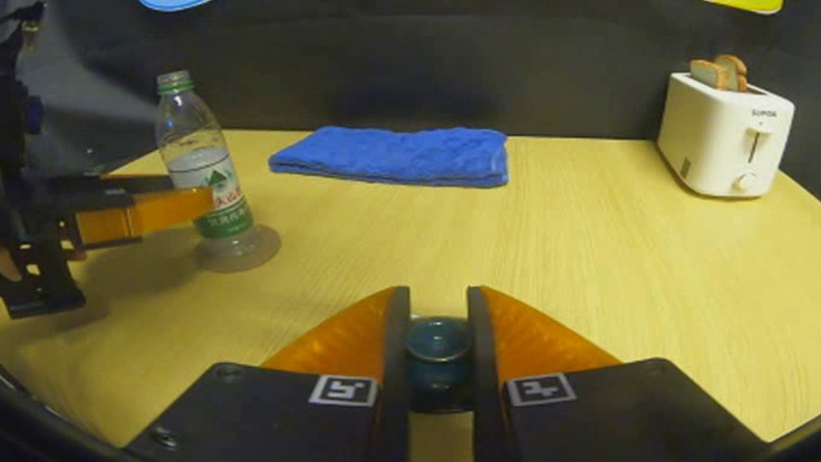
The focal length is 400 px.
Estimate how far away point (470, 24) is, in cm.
53.4
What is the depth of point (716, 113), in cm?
38.1
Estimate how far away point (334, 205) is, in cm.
47.6
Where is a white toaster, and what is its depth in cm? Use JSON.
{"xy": [726, 126], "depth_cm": 37.3}
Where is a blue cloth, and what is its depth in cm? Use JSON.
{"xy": [452, 158], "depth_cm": 54.2}
